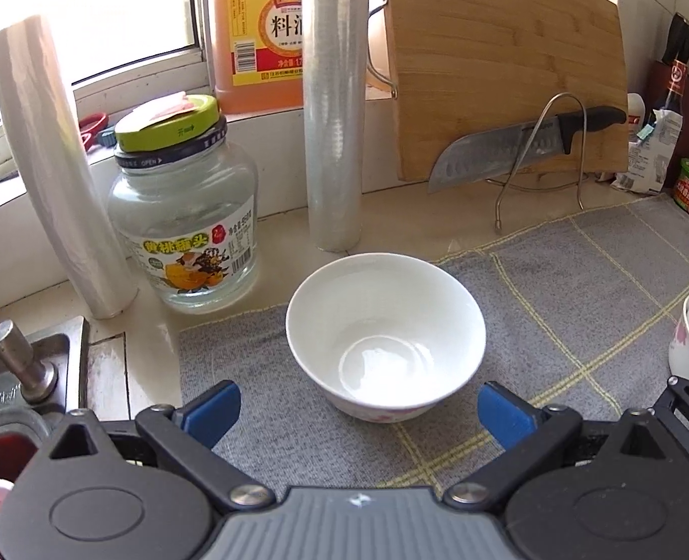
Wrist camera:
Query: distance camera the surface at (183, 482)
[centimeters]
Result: 5.6 centimeters
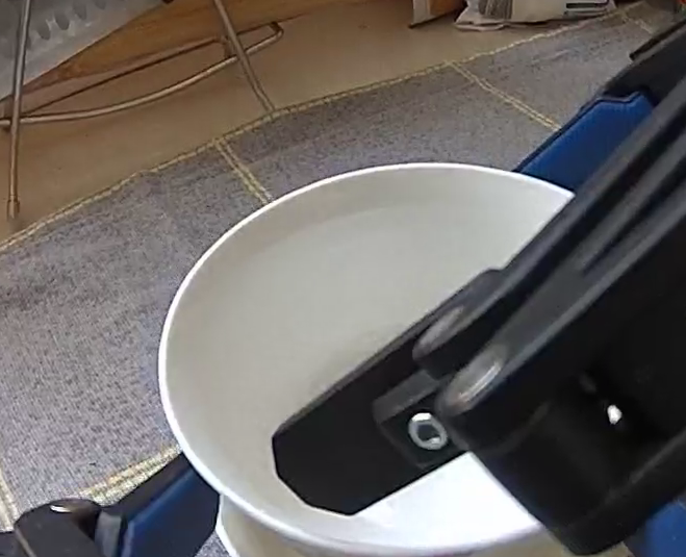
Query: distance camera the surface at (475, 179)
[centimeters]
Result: 18.9 centimeters
